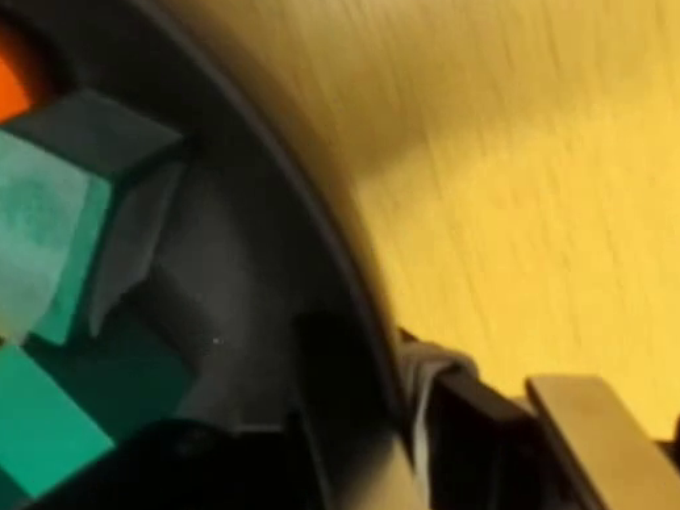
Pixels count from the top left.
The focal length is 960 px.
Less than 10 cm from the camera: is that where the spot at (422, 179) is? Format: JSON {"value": false}
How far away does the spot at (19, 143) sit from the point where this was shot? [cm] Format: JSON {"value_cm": 13.8}
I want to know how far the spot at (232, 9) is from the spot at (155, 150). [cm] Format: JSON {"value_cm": 5.5}
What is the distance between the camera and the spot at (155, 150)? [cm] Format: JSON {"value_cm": 15.4}
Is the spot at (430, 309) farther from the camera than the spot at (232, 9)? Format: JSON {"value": true}
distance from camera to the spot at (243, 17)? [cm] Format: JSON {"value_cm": 19.8}
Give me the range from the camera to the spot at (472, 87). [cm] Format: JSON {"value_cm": 21.6}
